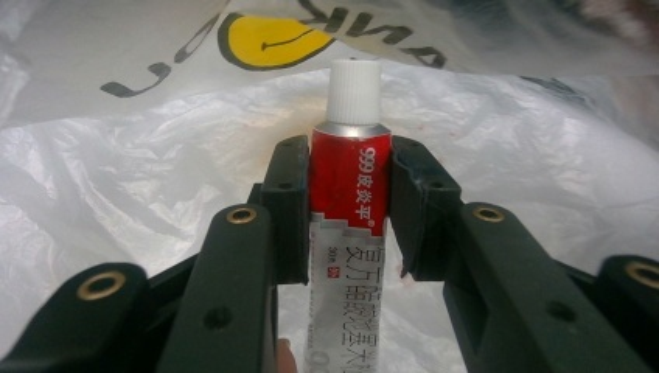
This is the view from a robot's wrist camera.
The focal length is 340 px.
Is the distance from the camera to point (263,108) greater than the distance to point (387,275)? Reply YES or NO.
YES.
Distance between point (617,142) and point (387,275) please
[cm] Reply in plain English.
The 3D distance between point (617,142) and point (387,275) comes to 24.6 centimeters.
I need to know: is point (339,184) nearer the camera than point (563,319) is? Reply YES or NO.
NO.
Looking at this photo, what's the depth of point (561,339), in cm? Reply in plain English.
Point (561,339) appears at a camera distance of 4.6 centimeters.
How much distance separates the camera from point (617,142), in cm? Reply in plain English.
The depth at point (617,142) is 28.4 centimeters.
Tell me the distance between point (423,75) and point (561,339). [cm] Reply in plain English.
As the crow flies, point (423,75) to point (561,339) is 31.0 centimeters.
